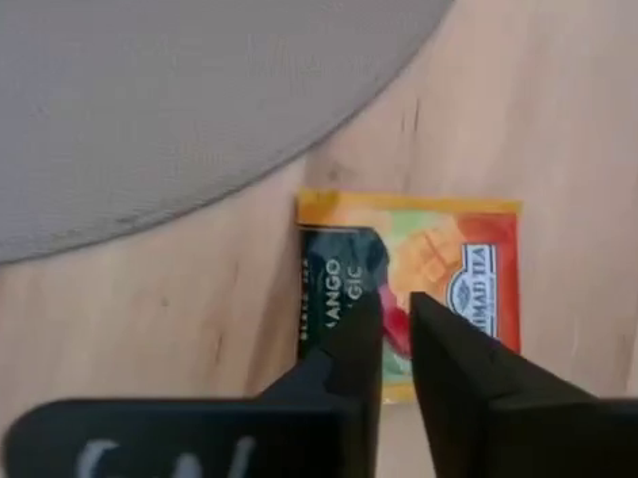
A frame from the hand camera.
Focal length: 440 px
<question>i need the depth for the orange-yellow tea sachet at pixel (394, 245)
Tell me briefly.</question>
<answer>Its depth is about 13.7 cm.</answer>
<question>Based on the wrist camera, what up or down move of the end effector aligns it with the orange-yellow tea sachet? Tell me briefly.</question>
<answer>Approximately 0.6 cm up.</answer>
